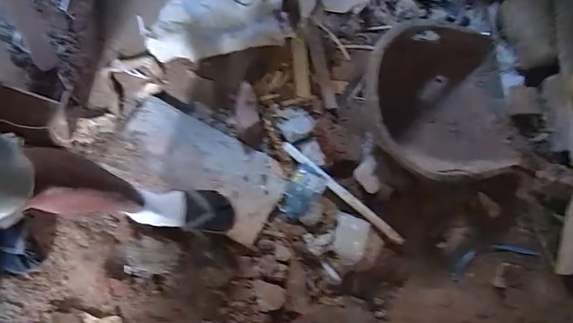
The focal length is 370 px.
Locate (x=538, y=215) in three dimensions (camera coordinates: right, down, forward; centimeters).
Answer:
(65.1, 14.1, 100.2)

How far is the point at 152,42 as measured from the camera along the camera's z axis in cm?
102.6

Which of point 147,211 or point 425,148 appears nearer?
point 147,211

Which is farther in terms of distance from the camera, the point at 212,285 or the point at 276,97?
the point at 276,97

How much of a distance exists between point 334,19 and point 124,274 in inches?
35.36

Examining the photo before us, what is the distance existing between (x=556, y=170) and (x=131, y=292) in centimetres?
112.7

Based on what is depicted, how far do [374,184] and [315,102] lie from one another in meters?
0.28

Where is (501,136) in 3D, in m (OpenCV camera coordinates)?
(0.555, -0.065, 1.002)

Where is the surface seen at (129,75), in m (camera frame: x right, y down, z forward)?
(-0.451, -0.245, 1.044)

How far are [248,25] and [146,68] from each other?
1.040ft

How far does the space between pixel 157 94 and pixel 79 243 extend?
0.45 m

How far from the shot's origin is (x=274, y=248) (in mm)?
982

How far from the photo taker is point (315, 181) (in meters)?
0.97

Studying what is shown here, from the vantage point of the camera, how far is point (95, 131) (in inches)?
40.41

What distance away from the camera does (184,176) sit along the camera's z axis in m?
1.00

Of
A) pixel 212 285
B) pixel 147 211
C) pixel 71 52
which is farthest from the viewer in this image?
pixel 71 52

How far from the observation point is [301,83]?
3.478ft

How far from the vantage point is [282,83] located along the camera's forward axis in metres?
1.06

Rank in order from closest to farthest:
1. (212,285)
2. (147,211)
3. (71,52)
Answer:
(147,211), (212,285), (71,52)

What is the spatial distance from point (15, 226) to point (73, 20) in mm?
598

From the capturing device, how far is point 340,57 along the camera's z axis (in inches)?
42.46

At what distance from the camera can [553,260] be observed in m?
0.98

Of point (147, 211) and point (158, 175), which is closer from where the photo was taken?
point (147, 211)
